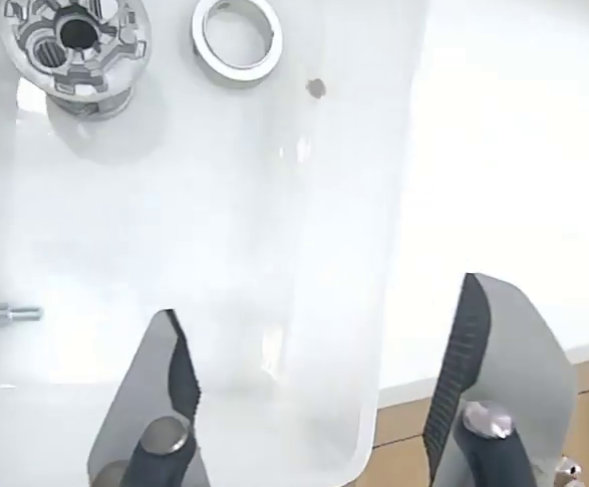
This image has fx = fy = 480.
In the comparison between the spot at <100, 406> and the toothed metal hub at <74, 33>, the closer to the camera is the toothed metal hub at <74, 33>.
Seen from the camera, the spot at <431, 20> lies at a depth of 32.1 cm.
From where the picture was taken, the small bolt at <14, 310> is about 25.0 cm away.
Of the two, the spot at <105, 460> and the spot at <84, 398>, the farther is the spot at <84, 398>.
The estimated distance from the toothed metal hub at <74, 33> to the small bolt at <14, 310> is 13.5 cm.
Compared with the spot at <290, 480>, the spot at <334, 229> is farther from the lens by 9.6 cm.
